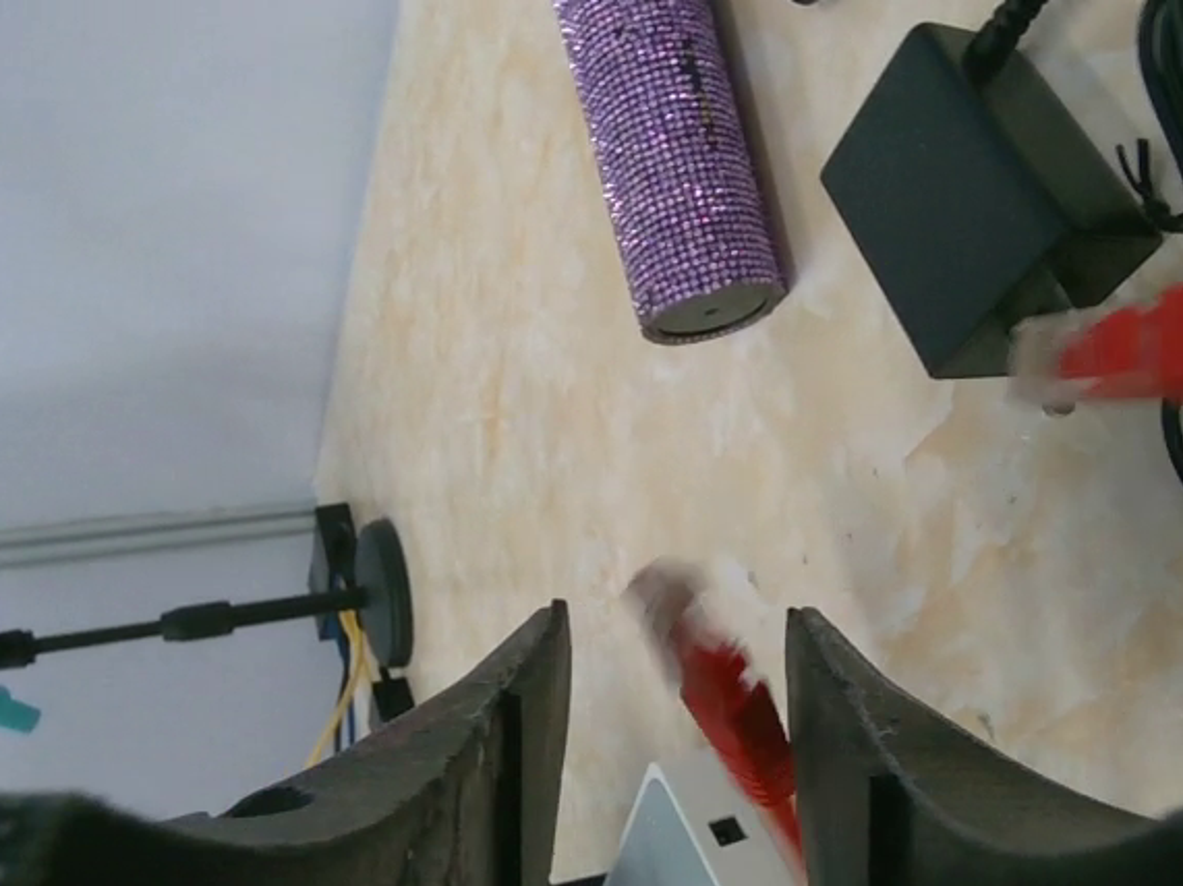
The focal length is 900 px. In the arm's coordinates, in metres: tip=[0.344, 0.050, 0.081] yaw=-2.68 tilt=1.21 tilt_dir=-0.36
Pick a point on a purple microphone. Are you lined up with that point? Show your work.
Purple microphone: pixel (645, 42)
Where the gripper would land, going straight down: (969, 587)
Error right in the image ≈ -0.073 m
Error up in the image ≈ 0.122 m
Image right, in the arm's axes = (cos(yaw), sin(yaw)) = (cos(-2.68), sin(-2.68)) = (-0.895, -0.445)
Image up, in the arm's axes = (-sin(yaw), cos(yaw)) = (0.445, -0.895)
Move = error right × image right + error up × image up = -0.073 × (-0.895, -0.445) + 0.122 × (0.445, -0.895) = (0.120, -0.077) m
New position = tip + move = (0.344, 0.050) + (0.120, -0.077) = (0.464, -0.027) m
Distance to move = √(0.120² + (-0.077)²) = 0.143 m
Lined up (within 0.02 m)? 0.143 ≥ 0.02, so no
